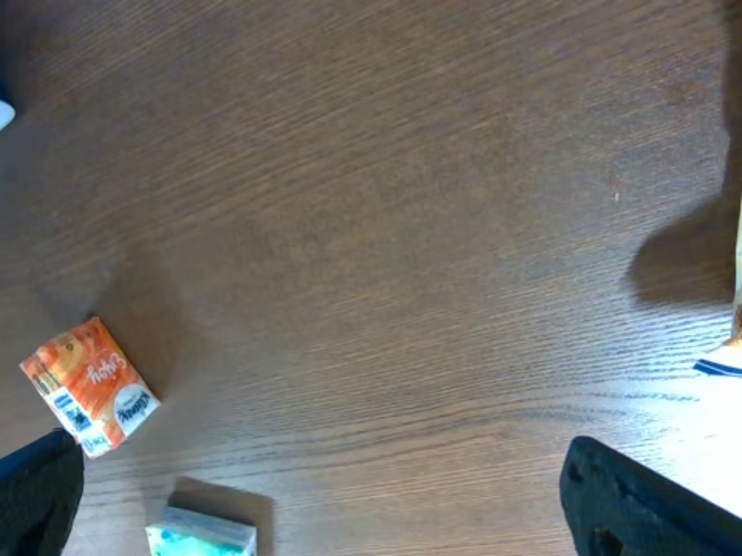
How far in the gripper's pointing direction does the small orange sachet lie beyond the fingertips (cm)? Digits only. 17.2
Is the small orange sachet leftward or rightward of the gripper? left
